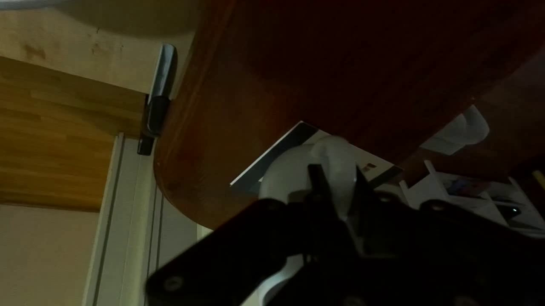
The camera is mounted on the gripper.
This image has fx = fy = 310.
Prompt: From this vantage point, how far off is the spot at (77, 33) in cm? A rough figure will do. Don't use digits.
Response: thirty-six centimetres

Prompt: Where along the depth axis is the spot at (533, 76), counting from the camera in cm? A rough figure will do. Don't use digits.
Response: one hundred seventy-six centimetres

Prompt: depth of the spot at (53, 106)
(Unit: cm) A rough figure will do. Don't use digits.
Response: one hundred fifty-four centimetres

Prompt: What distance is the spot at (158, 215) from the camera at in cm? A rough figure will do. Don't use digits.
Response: one hundred sixty-one centimetres

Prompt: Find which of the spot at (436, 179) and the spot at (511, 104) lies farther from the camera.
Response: the spot at (436, 179)

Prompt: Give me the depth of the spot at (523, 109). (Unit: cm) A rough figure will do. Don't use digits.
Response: two hundred one centimetres

